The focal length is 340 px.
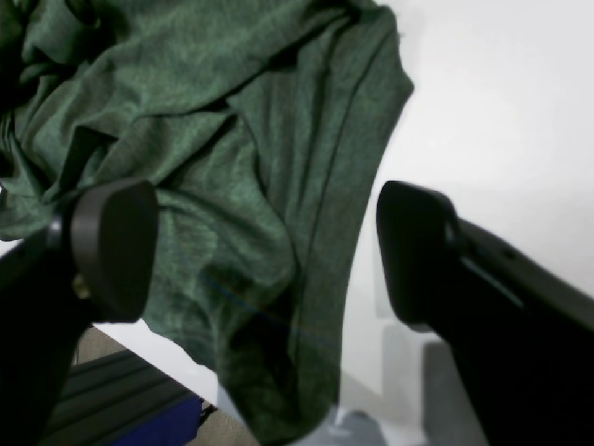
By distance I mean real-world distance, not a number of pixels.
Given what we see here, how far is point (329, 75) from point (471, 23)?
5.8 centimetres

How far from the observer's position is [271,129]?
6.15 inches

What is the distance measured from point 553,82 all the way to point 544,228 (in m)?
0.052

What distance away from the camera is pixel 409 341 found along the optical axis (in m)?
0.139

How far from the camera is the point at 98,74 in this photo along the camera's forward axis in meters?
0.201

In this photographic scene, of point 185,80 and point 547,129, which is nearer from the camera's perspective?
point 547,129

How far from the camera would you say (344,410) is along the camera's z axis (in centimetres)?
14.9

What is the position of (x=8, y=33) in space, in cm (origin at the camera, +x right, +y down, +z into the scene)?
(-20.7, -13.5, 23.0)

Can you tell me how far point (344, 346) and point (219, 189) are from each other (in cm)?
9.4

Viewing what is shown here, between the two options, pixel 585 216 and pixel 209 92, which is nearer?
pixel 585 216

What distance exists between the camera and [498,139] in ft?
0.426

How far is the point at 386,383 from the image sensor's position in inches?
5.59

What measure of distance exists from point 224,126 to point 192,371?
0.445 feet

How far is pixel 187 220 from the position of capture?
163 millimetres

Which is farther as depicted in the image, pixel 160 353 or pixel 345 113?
pixel 160 353

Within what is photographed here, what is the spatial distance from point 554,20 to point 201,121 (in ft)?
0.491

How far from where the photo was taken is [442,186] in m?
0.138

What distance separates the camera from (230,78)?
16.2 cm

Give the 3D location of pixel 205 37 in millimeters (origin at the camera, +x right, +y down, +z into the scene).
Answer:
(-47, -94, 171)

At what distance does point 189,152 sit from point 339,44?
8.7 centimetres

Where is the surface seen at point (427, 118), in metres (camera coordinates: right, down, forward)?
(0.053, -0.043, 0.142)
